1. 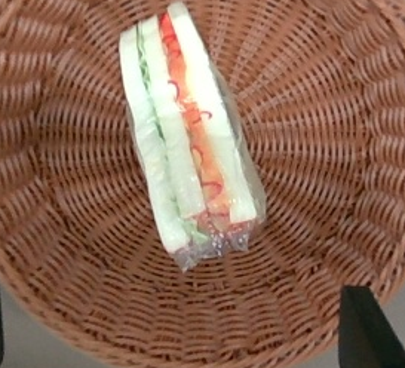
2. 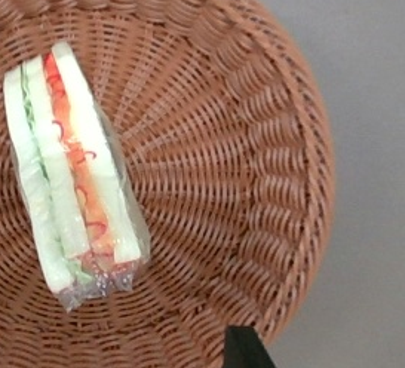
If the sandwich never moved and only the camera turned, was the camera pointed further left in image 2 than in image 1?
no

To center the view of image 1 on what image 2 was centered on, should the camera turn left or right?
right

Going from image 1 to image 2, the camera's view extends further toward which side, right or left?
right

